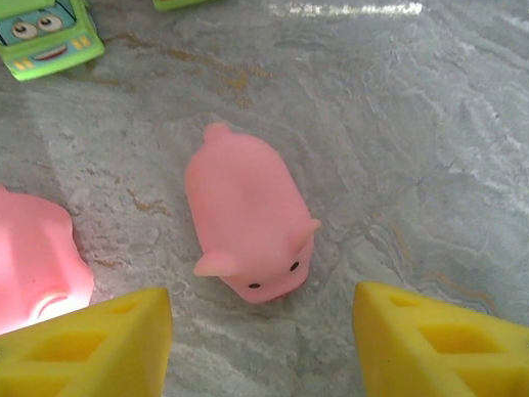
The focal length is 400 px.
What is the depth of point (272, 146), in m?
0.128
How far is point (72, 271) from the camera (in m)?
0.108
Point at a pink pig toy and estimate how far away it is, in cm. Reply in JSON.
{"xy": [255, 226], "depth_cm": 10.0}
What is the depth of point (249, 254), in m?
0.099
